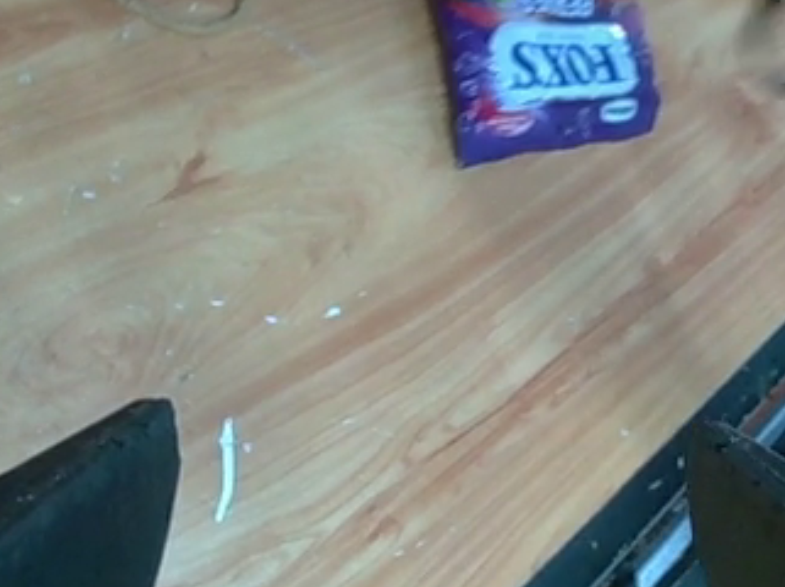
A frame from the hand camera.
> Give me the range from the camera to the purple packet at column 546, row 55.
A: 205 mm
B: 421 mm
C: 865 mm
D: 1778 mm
B
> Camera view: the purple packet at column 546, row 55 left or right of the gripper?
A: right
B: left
A
